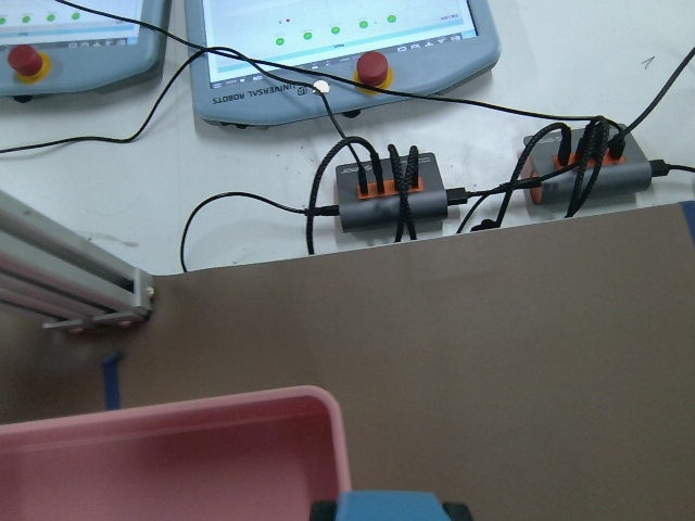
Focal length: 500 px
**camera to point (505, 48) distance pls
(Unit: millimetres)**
Point (505, 48) sits about 505 mm away.

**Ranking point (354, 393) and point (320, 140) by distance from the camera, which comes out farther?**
Looks like point (320, 140).

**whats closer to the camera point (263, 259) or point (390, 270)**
Point (390, 270) is closest.

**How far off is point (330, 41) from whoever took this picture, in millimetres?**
Roughly 484 mm.

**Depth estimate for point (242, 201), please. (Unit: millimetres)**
The depth is 480 mm.

